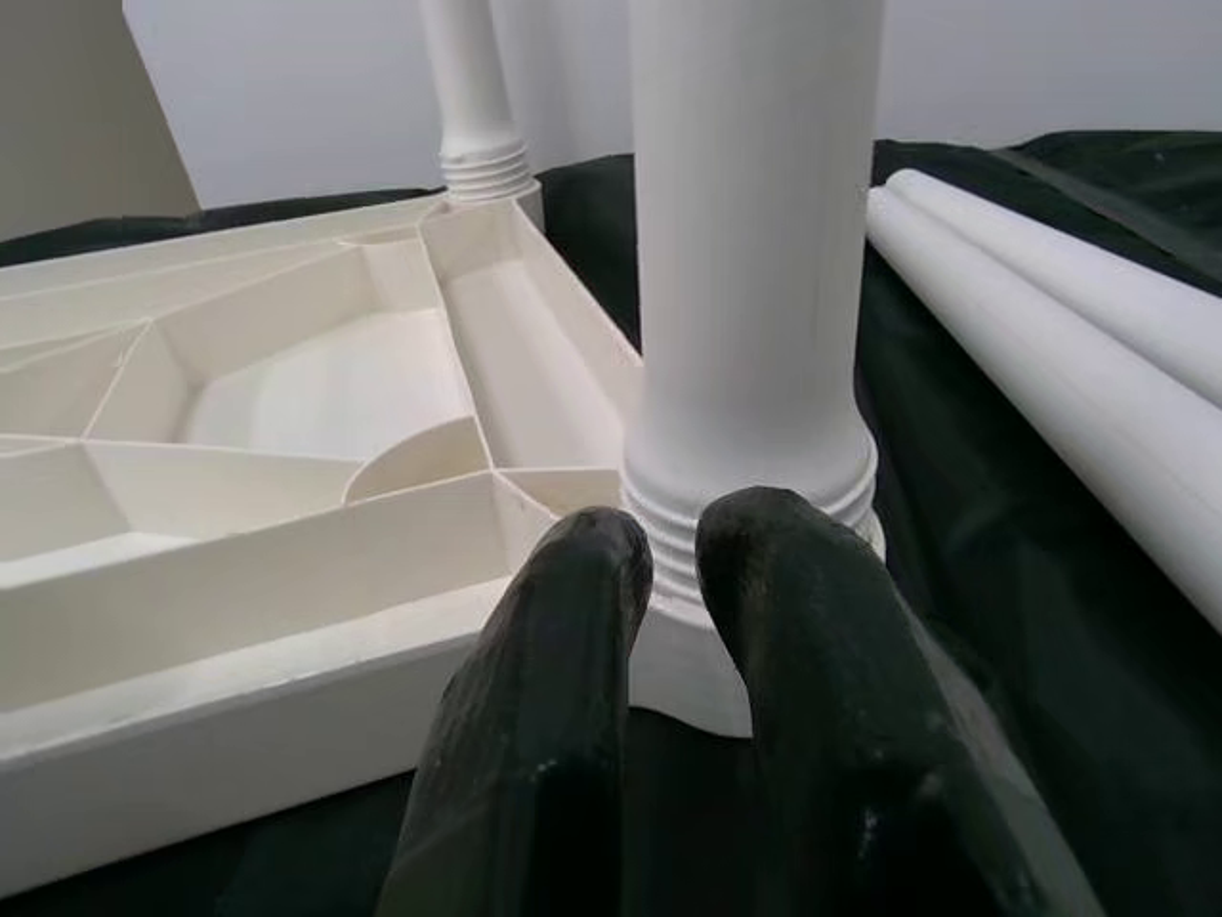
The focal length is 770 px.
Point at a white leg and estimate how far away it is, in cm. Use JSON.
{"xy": [753, 94], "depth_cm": 10.3}
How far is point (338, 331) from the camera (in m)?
0.341
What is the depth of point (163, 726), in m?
0.135
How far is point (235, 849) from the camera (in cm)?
15.0
